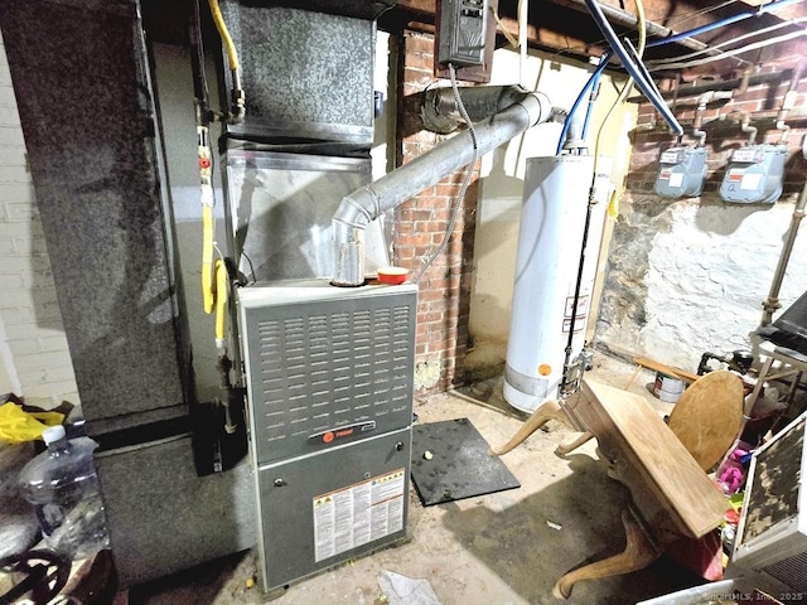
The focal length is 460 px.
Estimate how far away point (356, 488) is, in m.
1.371
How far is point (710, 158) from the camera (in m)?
2.410
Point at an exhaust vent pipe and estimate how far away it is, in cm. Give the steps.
Position in the image: (423, 179)
Edge pixels: (334, 247), (541, 93)
Apparent size = sqrt((541 - 334)**2 + (247 - 93)**2) = 258 px
Physical size ~ 78.0 cm
Depth = focal length * physical size / apparent size = 460 * 78.0 / 258 = 139.1 cm
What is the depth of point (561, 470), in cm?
190.9
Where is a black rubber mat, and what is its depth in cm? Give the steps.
Position in the image: (455, 463)
Edge pixels: (412, 446), (518, 487)
Apparent size = sqrt((518 - 412)**2 + (487 - 446)**2) = 114 px
Physical size ~ 46.5 cm
Depth = focal length * physical size / apparent size = 460 * 46.5 / 114 = 187.6 cm
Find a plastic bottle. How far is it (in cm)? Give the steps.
Position in the image: (66, 495)
Edge pixels: (52, 426), (81, 557)
Apparent size = sqrt((81 - 52)**2 + (557 - 426)**2) = 134 px
Physical size ~ 44.5 cm
Depth = focal length * physical size / apparent size = 460 * 44.5 / 134 = 152.8 cm
